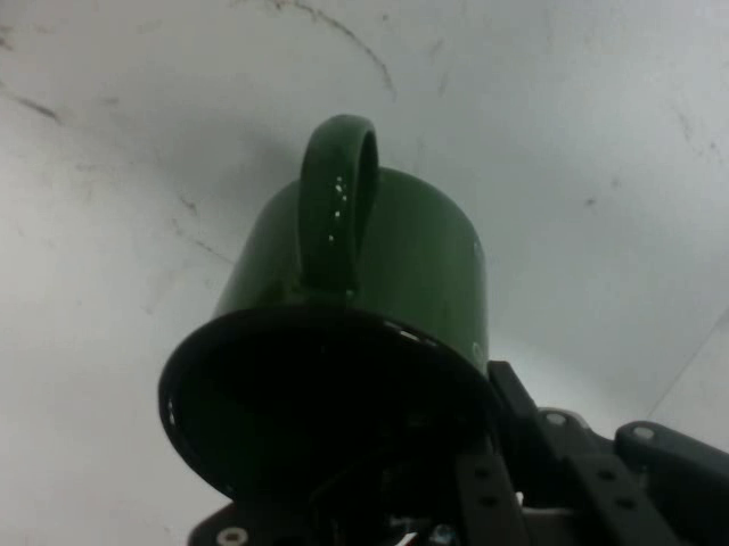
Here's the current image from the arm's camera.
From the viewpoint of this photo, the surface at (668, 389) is 30.0 centimetres away.
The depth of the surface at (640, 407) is 30.5 centimetres.
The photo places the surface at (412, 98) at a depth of 25.8 centimetres.
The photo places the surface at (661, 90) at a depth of 24.6 centimetres.
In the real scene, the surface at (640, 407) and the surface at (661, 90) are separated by 13.9 centimetres, point to point.
